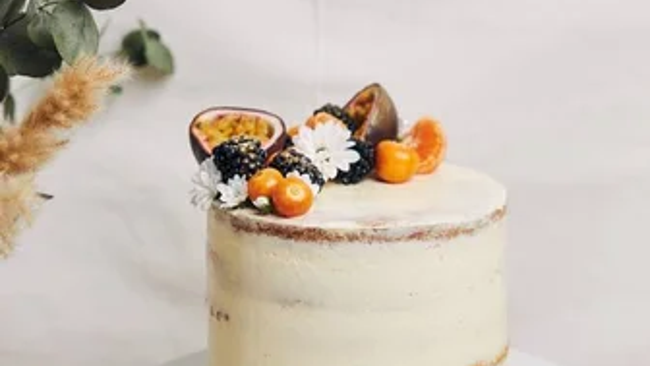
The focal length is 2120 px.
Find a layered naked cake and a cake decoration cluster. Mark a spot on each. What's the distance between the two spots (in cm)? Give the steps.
Layered naked cake: at (362, 332), depth ≈ 117.6 cm
Cake decoration cluster: at (306, 153), depth ≈ 123.5 cm
Gap across the image ≈ 10.6 cm
Depth gap = 123.5 - 117.6 = 5.9 cm
Distance = sqrt(gap across the image^2 + depth gap^2) = sqrt(10.6^2 + 5.9^2) = 12.1 cm
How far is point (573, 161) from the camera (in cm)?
147.8
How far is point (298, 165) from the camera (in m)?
1.208
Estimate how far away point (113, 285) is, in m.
1.488
